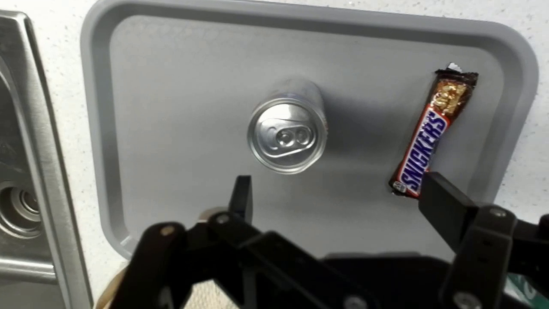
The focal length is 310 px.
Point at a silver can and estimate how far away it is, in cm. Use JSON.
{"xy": [288, 125], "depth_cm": 21.0}
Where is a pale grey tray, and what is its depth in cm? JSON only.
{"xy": [185, 58], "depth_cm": 30.5}
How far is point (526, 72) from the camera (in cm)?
26.5
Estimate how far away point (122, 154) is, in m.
0.348
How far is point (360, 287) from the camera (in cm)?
7.2
